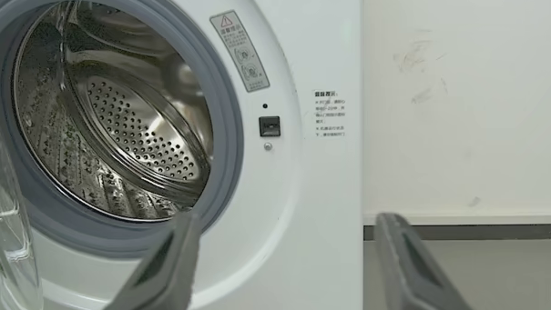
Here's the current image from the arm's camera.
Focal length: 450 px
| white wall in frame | Y |
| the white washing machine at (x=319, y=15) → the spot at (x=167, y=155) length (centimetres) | 57.7 |
